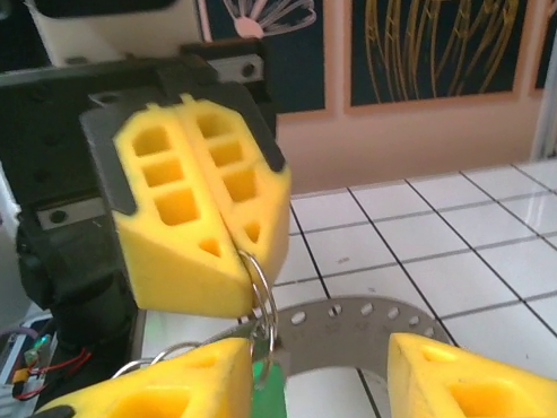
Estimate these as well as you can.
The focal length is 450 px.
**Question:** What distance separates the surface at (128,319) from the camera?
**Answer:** ~0.466 metres

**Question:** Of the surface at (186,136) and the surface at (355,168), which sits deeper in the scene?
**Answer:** the surface at (355,168)

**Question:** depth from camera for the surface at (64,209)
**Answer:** ~0.174 metres

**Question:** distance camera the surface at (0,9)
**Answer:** ~0.231 metres

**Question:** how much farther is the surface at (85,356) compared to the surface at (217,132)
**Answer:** ~0.289 metres

